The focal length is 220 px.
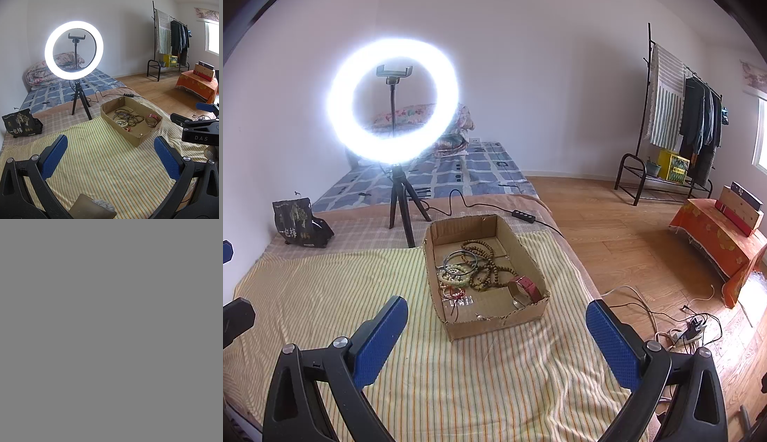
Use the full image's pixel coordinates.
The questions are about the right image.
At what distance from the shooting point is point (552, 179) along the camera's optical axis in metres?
1.87

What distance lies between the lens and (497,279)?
394 millimetres

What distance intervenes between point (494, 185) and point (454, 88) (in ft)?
1.69

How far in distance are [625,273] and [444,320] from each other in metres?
0.91

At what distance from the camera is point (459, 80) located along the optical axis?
138.3cm

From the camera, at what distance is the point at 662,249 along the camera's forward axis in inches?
40.78

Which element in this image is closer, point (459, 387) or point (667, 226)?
point (459, 387)

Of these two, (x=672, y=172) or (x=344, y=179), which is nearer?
(x=344, y=179)

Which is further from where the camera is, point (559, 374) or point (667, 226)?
point (667, 226)

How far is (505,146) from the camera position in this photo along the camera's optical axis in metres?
1.74

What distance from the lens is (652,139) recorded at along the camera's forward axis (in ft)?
4.47

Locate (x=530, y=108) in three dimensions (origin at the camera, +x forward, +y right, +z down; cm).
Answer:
(157.5, 29.1, -93.0)

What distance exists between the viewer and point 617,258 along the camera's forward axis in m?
0.97

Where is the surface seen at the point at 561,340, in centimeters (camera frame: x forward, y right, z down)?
(29.8, 10.7, 19.2)

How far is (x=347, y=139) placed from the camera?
1.139 ft

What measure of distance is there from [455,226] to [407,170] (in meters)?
0.71

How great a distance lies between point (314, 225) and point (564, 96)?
1864mm
